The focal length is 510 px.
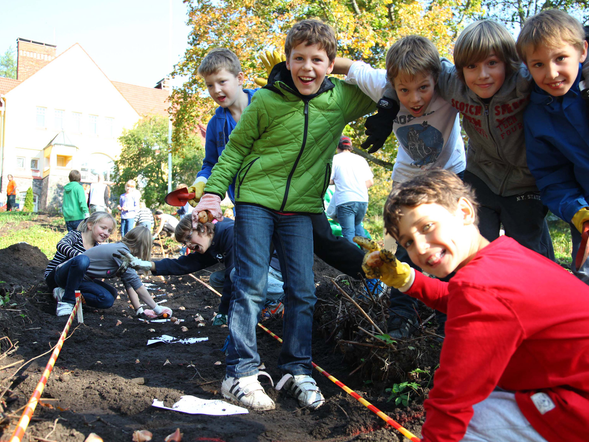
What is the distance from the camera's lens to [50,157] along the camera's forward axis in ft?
111

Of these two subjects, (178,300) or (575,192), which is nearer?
(575,192)

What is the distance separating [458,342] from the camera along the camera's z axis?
135cm

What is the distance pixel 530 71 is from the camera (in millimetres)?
2361

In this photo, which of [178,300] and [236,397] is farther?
[178,300]

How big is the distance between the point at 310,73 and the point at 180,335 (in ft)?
8.26

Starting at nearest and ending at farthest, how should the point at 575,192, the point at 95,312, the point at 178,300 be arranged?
the point at 575,192, the point at 95,312, the point at 178,300

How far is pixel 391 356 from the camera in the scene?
9.02ft

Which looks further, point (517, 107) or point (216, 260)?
point (216, 260)

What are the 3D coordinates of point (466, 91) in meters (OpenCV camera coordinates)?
(0.91, -0.68, 2.65)

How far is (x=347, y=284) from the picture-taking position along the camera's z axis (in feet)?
13.1

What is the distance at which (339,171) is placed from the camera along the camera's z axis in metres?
7.15

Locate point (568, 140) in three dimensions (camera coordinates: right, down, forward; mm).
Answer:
(1314, -386, 2401)

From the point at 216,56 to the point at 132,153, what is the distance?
20524 mm

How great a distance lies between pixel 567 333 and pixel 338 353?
2220mm

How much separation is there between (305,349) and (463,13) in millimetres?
15602

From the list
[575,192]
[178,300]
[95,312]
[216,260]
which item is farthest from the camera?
[178,300]

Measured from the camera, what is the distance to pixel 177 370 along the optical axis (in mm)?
3230

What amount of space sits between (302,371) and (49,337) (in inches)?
85.3

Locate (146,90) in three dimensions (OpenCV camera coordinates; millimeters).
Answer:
(-12574, -11152, 44253)

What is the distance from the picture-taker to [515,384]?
1492 millimetres

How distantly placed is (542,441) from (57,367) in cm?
278

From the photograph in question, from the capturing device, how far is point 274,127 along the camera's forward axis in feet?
9.42
